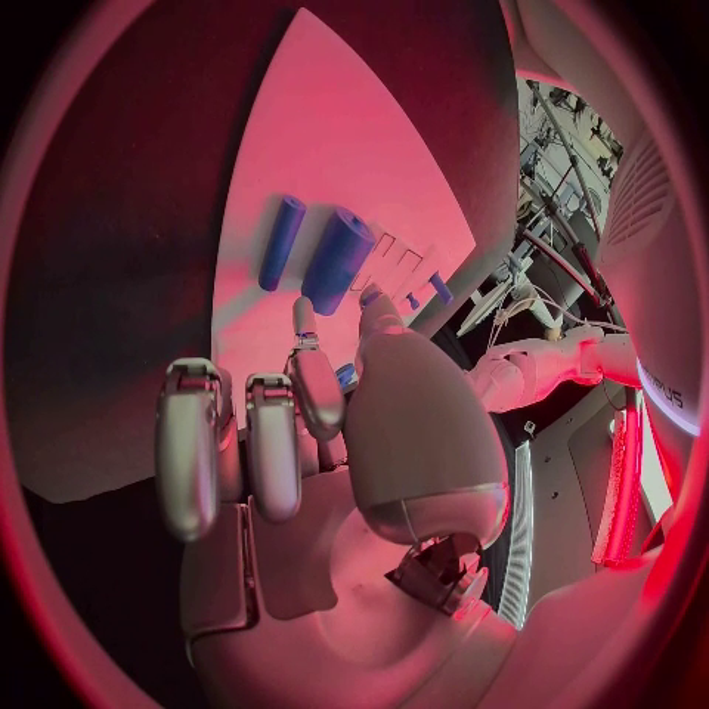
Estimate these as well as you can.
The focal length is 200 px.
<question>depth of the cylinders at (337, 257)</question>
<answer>Approximately 12.4 cm.</answer>
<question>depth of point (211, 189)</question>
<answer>Approximately 7.5 cm.</answer>
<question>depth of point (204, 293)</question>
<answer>Approximately 11.4 cm.</answer>
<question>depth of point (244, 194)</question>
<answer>Approximately 8.6 cm.</answer>
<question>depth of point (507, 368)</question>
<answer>Approximately 30.4 cm.</answer>
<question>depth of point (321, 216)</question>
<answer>Approximately 12.4 cm.</answer>
